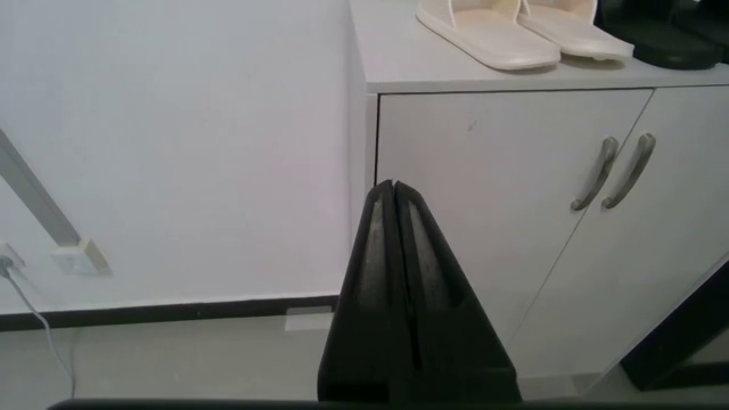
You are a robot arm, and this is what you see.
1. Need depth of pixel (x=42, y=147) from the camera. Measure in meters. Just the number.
0.650
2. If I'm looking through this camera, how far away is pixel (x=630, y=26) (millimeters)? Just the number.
394
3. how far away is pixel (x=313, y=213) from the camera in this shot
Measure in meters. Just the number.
0.809
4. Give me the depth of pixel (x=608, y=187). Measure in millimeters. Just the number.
429
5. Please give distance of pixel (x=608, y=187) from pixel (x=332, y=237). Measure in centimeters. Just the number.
57.0
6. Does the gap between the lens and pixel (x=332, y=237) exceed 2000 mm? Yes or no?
no
